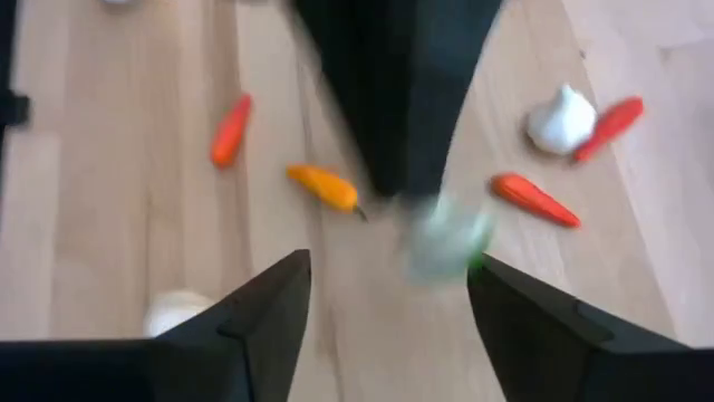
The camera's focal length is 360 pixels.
**Tell me if pixel (416, 202) is farther away than pixel (682, 136). Reply YES or NO.**
NO

**Straight-line distance, pixel (416, 202) to pixel (627, 206)?**
Straight line: 7.6 in.

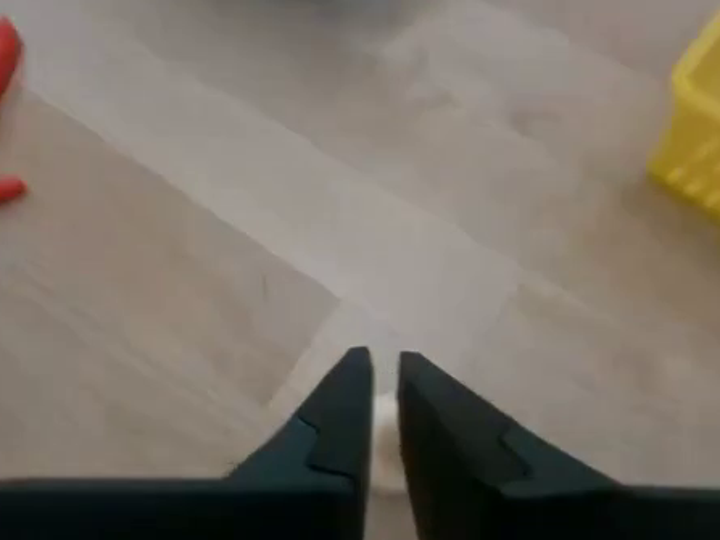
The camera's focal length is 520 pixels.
**Tell me if pixel (155, 274) is farther away than pixel (600, 408). Reply YES or NO.**
YES

**Straight-line distance, pixel (600, 408) to pixel (506, 279)?**
Straight line: 2.0 in.

